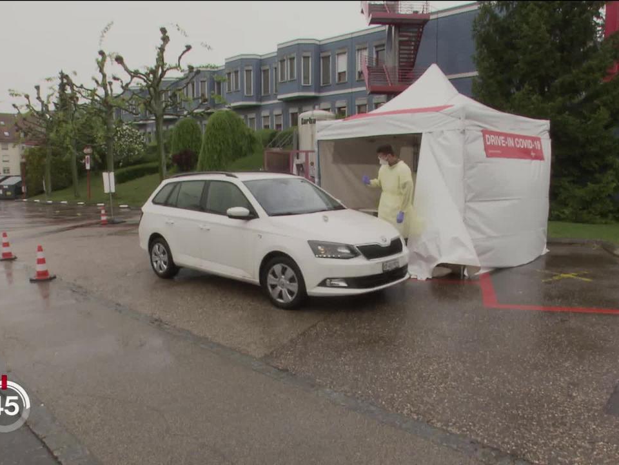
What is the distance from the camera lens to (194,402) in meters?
4.12

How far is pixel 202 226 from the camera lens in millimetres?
7619

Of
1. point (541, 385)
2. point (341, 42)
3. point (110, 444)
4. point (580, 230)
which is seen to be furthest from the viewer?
point (341, 42)

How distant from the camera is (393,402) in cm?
406

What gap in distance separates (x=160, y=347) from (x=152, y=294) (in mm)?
2407

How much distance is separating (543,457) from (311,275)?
344cm

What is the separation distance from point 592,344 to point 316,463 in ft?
11.5

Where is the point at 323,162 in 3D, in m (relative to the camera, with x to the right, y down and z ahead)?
(0.30, -1.50, 11.30)

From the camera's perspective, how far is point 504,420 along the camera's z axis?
3750mm

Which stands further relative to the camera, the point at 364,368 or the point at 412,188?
the point at 412,188

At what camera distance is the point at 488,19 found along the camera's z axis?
53.3ft

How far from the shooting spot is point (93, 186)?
4475 cm

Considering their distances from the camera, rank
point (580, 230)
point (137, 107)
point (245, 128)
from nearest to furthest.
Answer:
point (580, 230) < point (137, 107) < point (245, 128)

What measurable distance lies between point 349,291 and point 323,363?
1.45 meters

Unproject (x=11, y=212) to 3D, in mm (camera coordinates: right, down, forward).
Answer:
(-14275, -942, 25419)

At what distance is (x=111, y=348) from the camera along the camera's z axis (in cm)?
541

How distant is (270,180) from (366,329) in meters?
2.86

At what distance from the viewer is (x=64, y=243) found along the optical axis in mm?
13483

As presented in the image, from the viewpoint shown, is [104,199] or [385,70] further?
[104,199]

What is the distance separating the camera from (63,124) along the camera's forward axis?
30.7 metres

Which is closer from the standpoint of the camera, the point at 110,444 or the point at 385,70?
the point at 110,444

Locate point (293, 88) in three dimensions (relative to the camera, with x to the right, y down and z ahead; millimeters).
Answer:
(-1226, -10729, 39355)

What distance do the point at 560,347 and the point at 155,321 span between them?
4.47 m
